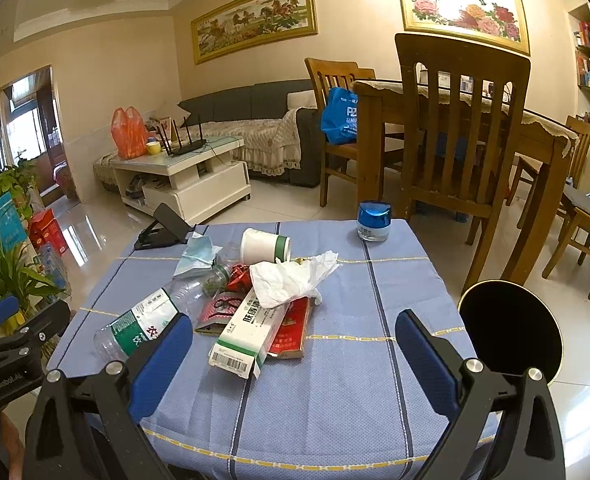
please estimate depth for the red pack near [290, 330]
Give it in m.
About 0.286 m.
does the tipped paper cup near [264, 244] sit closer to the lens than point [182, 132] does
Yes.
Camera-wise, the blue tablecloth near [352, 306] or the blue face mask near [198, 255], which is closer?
The blue tablecloth.
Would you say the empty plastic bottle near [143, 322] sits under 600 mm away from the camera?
Yes.
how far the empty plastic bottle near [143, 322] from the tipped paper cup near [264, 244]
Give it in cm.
About 21.1 cm.
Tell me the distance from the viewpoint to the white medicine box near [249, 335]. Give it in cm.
About 25.7 cm.
